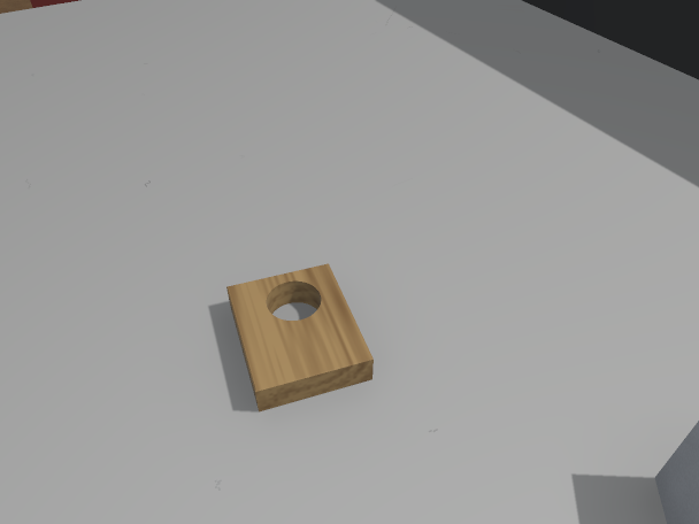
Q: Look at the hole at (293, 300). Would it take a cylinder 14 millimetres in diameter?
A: Yes
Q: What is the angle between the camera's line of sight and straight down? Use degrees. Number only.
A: 47
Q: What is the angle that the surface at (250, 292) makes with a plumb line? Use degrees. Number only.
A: 90
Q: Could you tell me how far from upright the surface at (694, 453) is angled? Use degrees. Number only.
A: 0
